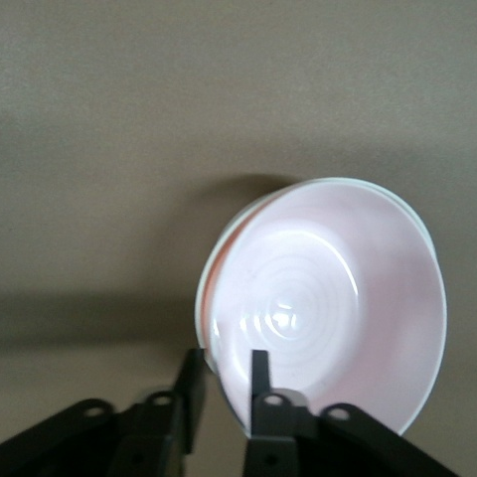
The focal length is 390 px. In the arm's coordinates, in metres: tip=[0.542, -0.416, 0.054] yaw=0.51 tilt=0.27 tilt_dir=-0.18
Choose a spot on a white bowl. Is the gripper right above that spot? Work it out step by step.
White bowl: at (322, 273)
Going straight down, the gripper lands at: (225, 382)
Offset right in the image ≈ 0.054 m
Offset up in the image ≈ 0.036 m
Image right, in the arm's axes = (cos(yaw), sin(yaw)) = (cos(0.51), sin(0.51)) = (0.873, 0.488)
Image up, in the arm's axes = (-sin(yaw), cos(yaw)) = (-0.488, 0.873)
Move = offset right * image right + offset up * image up = 0.054 * (0.873, 0.488) + 0.036 * (-0.488, 0.873) = (0.030, 0.058) m
New position = tip + move = (0.542, -0.416) + (0.030, 0.058) = (0.572, -0.358) m
Length of the move = sqrt(0.030^2 + 0.058^2) = 0.065 m
Lined up (within 0.02 m)? 0.065 >= 0.02, so no
